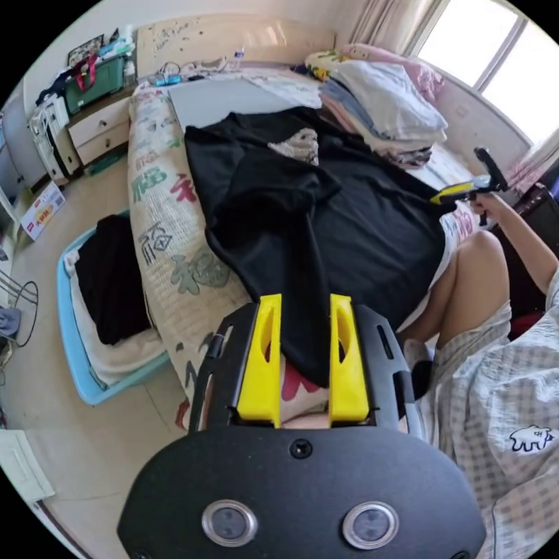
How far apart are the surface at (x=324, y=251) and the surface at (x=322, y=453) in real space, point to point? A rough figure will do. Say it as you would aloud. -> Twenty-eight centimetres
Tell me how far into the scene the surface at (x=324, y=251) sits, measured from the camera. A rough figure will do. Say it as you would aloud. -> Twenty-nine centimetres
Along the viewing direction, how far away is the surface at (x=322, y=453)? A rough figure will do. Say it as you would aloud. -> Four centimetres
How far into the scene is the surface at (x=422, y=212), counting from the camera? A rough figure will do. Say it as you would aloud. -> Thirty-nine centimetres
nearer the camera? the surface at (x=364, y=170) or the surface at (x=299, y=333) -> The surface at (x=299, y=333)
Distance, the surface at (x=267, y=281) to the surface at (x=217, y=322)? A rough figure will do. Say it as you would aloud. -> Eight centimetres
